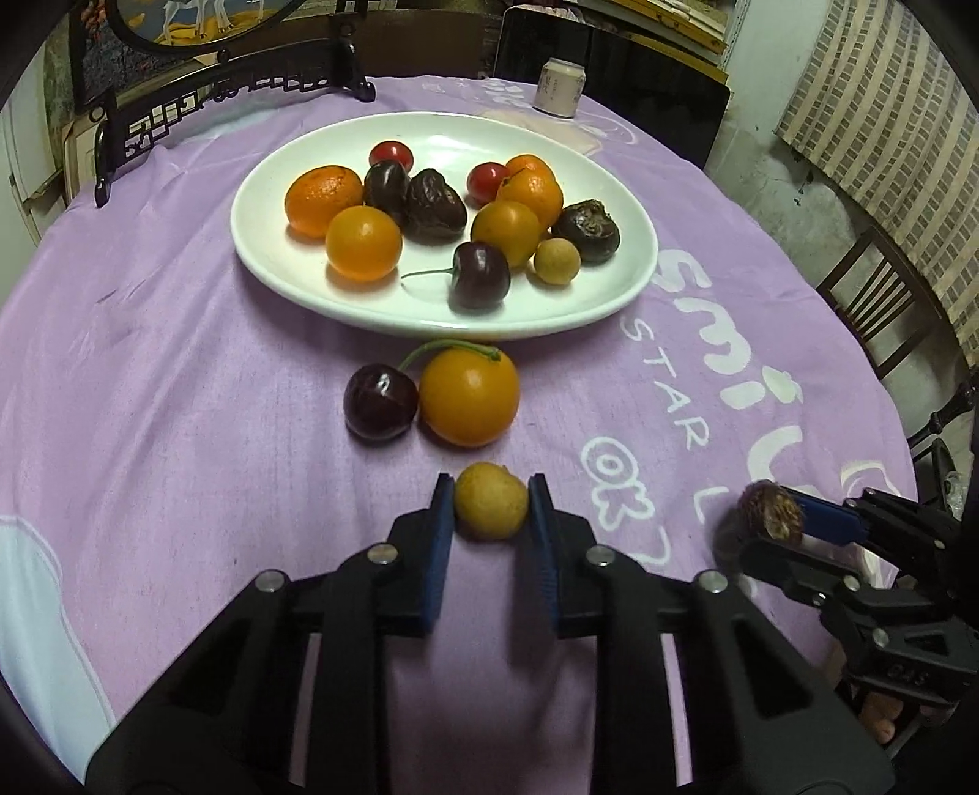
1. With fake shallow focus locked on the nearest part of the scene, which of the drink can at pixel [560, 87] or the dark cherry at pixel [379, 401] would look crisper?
the dark cherry
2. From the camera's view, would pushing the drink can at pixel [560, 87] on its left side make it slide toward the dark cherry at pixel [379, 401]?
no
